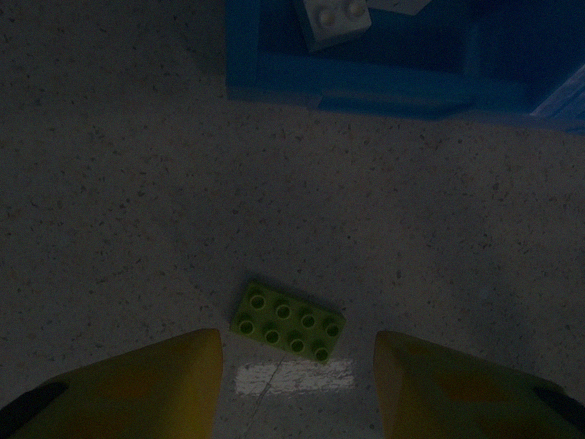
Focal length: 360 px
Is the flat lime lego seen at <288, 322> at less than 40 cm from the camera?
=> yes
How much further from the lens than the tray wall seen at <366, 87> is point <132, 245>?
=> about 4.8 cm
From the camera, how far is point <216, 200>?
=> about 20.4 cm
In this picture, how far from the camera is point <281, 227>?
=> about 21.2 cm
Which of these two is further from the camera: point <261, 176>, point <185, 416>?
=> point <261, 176>
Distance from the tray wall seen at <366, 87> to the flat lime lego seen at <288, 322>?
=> about 13.4 cm
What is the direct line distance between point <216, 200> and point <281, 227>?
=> about 4.1 cm
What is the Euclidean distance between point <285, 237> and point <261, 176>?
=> about 3.9 cm
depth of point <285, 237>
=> about 21.3 cm
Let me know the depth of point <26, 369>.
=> about 19.9 cm
